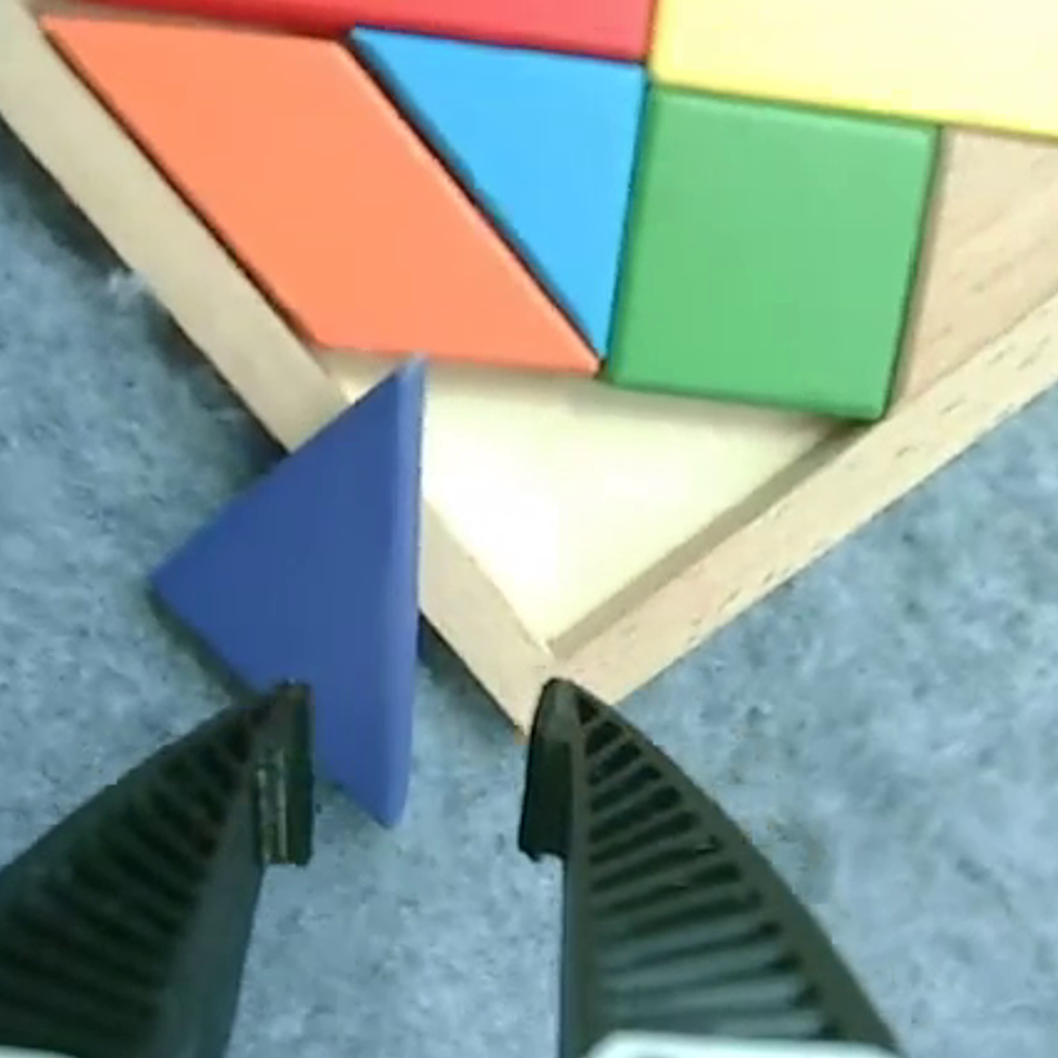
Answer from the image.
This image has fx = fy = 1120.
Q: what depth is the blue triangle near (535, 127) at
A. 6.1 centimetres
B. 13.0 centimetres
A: B
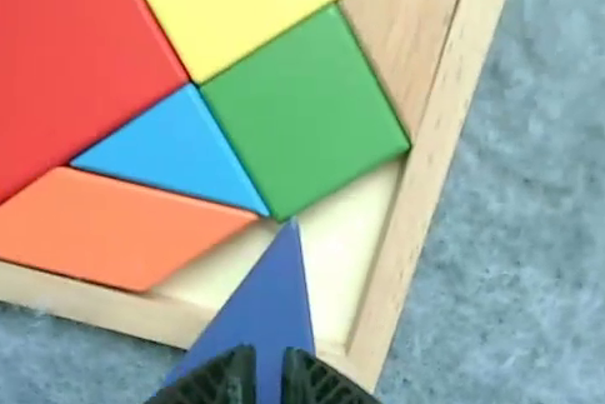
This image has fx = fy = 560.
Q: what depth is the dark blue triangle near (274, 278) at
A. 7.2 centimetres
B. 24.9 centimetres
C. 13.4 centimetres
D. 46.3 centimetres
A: C
